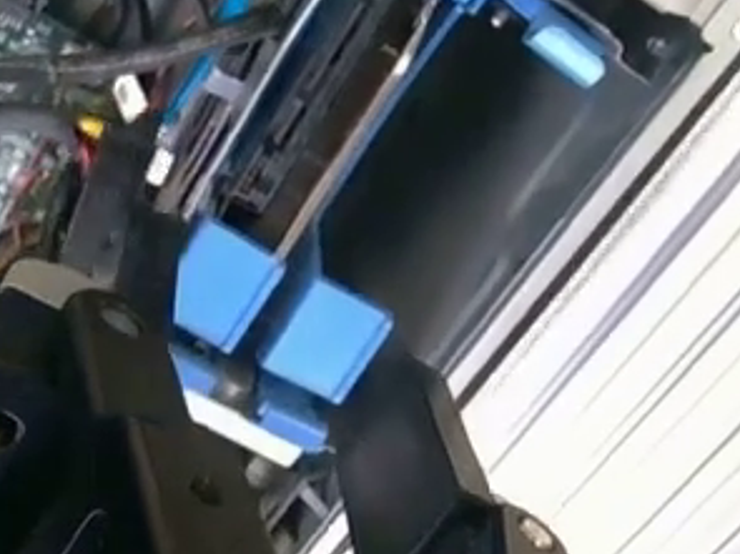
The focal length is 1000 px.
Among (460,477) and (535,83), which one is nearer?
(460,477)

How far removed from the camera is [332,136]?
0.218 m

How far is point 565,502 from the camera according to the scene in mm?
450

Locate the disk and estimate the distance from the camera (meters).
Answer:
(312, 71), 0.214 meters

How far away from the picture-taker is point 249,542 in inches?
3.36

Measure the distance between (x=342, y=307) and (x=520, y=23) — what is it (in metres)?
0.075

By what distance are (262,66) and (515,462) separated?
0.863 ft

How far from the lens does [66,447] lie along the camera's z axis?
0.104m

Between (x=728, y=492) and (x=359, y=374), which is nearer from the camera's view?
(x=359, y=374)

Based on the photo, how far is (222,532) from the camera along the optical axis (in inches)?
3.32

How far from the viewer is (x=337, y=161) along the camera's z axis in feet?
0.725

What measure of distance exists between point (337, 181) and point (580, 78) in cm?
5.7

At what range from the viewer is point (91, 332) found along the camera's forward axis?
4.36 inches

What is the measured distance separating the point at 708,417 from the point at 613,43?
0.265 metres

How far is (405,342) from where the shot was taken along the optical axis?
262mm

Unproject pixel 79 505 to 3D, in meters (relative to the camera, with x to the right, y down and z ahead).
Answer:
(-0.029, 0.023, 0.095)

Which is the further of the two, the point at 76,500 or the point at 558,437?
the point at 558,437

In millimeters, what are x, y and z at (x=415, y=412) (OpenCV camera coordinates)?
(6, 20, 147)
